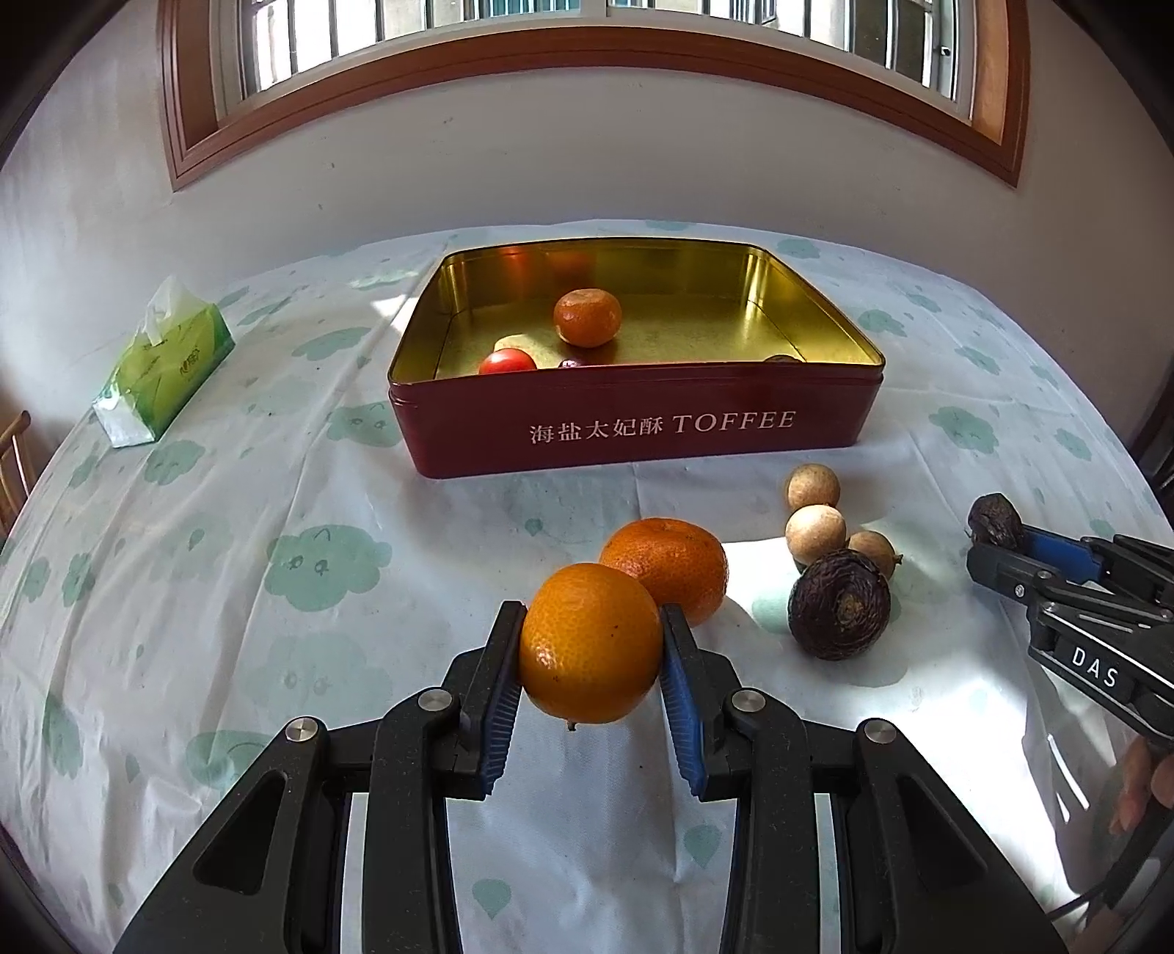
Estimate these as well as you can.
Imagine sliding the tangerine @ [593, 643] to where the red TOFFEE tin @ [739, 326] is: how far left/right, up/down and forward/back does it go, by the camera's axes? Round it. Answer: 11cm to the right; 15cm up; 20cm forward
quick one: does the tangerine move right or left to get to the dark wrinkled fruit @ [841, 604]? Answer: right
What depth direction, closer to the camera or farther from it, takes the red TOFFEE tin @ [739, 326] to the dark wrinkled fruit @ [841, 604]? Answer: closer
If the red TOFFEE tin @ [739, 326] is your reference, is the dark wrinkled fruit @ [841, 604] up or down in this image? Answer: down
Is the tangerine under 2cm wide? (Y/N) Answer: N
